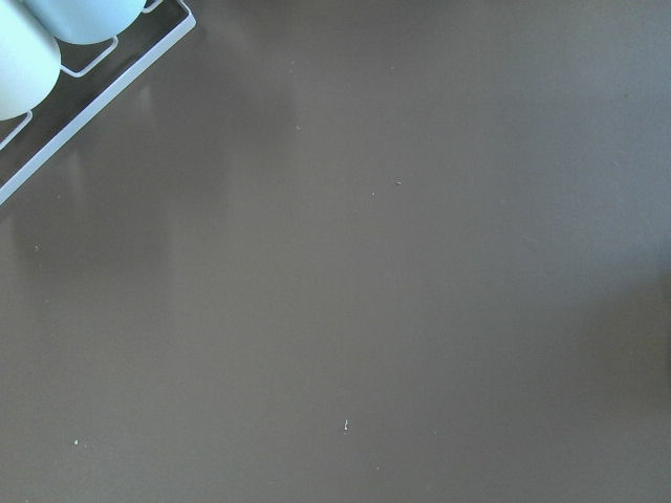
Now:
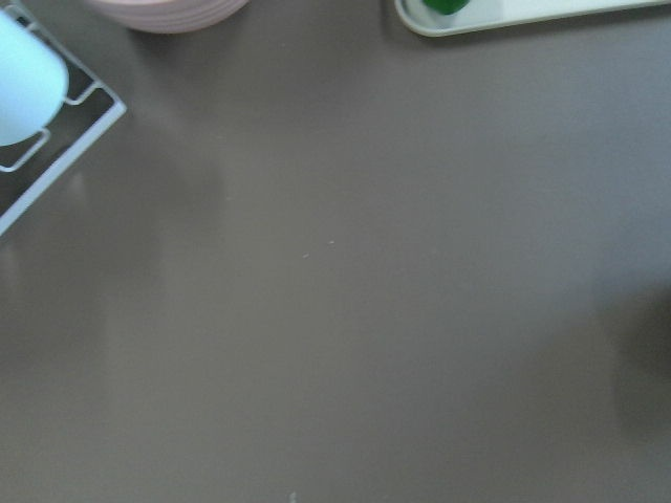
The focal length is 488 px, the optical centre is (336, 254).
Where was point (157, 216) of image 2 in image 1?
[223, 137]
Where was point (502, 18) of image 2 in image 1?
out of view
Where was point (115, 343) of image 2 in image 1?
[175, 259]
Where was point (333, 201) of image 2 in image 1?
[400, 138]
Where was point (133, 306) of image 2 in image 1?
[194, 225]
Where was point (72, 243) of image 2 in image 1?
[137, 157]
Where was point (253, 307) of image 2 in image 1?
[312, 237]
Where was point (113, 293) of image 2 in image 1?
[175, 210]
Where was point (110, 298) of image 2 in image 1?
[172, 214]
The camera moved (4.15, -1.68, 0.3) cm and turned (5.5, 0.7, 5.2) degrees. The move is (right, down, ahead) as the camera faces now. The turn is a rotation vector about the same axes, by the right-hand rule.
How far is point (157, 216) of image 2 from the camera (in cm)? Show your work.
Match in image 1: (223, 137)
Lens distortion: small
Corrected for the turn = (223, 137) rotated by (-5.5, -0.7, -5.2) degrees = (211, 196)
Parallax in x = 211 - 157 = 54 px
Pixels from centre = 211 - 336 = -125 px
Depth = (focal length × move right - pixels from centre × move ahead) / parallax = (488 × 4.15 - (-125) × 0.3) / 54 = (2025.2 - (-37.5)) / 54 = 2062.7 / 54 = 38.2 cm
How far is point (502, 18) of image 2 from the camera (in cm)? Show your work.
Match in image 1: out of view, so can't triangulate
Depth ≈ 41.5 cm
